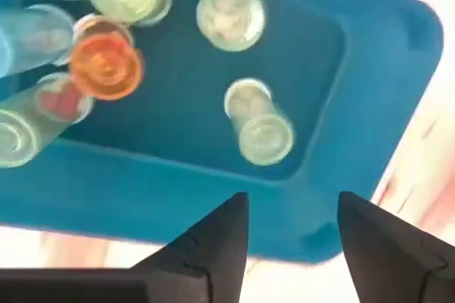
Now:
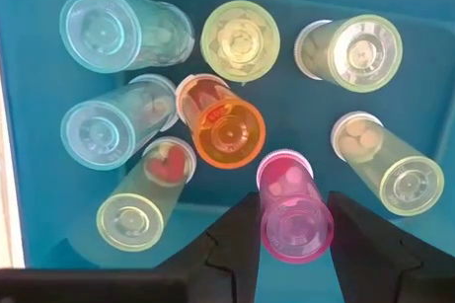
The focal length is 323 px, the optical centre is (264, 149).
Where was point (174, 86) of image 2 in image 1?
[73, 22]
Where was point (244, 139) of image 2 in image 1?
[121, 75]
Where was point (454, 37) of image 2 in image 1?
[339, 28]
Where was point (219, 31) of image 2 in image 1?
out of view
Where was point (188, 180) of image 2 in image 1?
[82, 118]
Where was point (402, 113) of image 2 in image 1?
[289, 86]
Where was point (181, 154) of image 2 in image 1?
[76, 92]
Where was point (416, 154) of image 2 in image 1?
[273, 112]
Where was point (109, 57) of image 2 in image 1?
out of view
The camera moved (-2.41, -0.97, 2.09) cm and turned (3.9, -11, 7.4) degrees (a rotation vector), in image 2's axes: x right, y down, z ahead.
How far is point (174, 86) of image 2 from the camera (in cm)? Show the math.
Match in image 1: (73, 22)
Lens distortion: small
Corrected for the turn = (73, 22) rotated by (-3.9, 11, -7.4) degrees = (140, 76)
Parallax in x = 140 - 174 = -34 px
Pixels from centre = 140 - 264 = -124 px
Depth = (focal length * move right - pixels from centre * move ahead) / parallax = (323 * (-2.41) - (-124) * 2.09) / (-34) = (-778.43 - (-259.16)) / (-34) = -519.27 / (-34) = 15.3 cm
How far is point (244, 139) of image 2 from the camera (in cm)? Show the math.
Match in image 1: (121, 75)
Lens distortion: small
Corrected for the turn = (121, 75) rotated by (-3.9, 11, -7.4) degrees = (185, 115)
Parallax in x = 185 - 244 = -59 px
Pixels from centre = 185 - 264 = -79 px
Depth = (focal length * move right - pixels from centre * move ahead) / parallax = (323 * (-2.41) - (-79) * 2.09) / (-59) = (-778.43 - (-165.11)) / (-59) = -613.32 / (-59) = 10.4 cm
